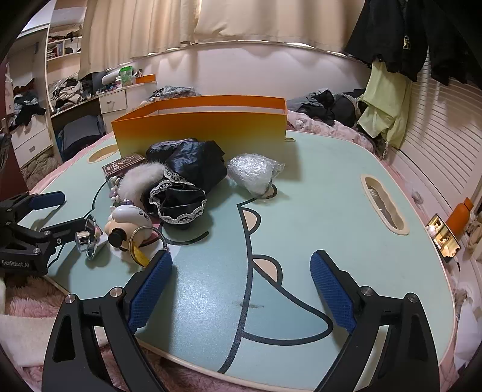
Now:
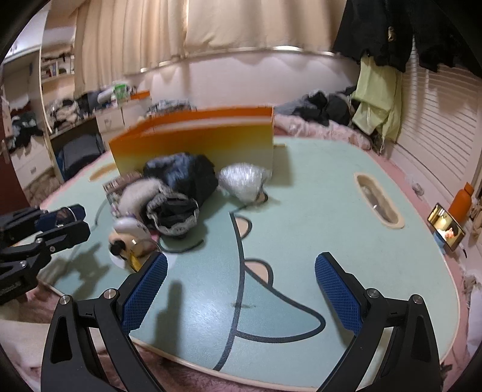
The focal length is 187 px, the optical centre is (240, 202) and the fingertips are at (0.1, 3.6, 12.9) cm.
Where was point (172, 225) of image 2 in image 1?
[177, 215]
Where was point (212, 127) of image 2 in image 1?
[222, 113]
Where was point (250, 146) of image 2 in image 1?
[262, 136]
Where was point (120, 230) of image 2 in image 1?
[121, 218]
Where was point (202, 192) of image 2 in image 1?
[210, 181]
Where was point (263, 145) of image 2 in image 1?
[275, 136]
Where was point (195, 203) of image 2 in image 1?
[203, 192]
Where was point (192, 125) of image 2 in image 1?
[200, 110]
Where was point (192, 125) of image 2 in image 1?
[201, 110]
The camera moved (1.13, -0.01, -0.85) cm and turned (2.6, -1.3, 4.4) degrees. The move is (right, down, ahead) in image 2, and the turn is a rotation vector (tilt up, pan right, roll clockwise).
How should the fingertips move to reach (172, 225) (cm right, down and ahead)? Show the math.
Match in image 1: (177, 215)
Lens distortion: small
Without the rotation = (177, 215) rotated by (-2.6, 1.3, -4.4) degrees = (183, 228)
Parallax in x = 183 - 172 = 11 px
Pixels from centre = 183 - 240 = -57 px
Depth = (focal length × move right - pixels from centre × move ahead) / parallax = (187 × 1.13 - (-57) × (-0.85)) / 11 = (211.31 - 48.45) / 11 = 162.86 / 11 = 14.8 cm
Right of the camera ≈ -5.7 cm
Down from the camera ≈ 1.9 cm
From the fingertips = (right, down, depth) - fingertips = (-5.7, 1.9, 14.8) - (0.1, 3.6, 12.9) = (-5.8, -1.7, 1.9) cm
Between the fingers? no
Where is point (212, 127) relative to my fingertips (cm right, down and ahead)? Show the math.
Match in image 1: (222, 113)
Lens distortion: small
Without the rotation = (222, 113) rotated by (-2.6, 1.3, -4.4) degrees = (220, 125)
Parallax in x = 220 - 212 = 8 px, too small to triangulate
Depth ≈ 18.9 cm
Right of the camera ≈ -3.0 cm
Down from the camera ≈ -8.1 cm
From the fingertips = (right, down, depth) - fingertips = (-3.0, -8.1, 18.9) - (0.1, 3.6, 12.9) = (-3.1, -11.7, 6.0) cm
Between the fingers? no
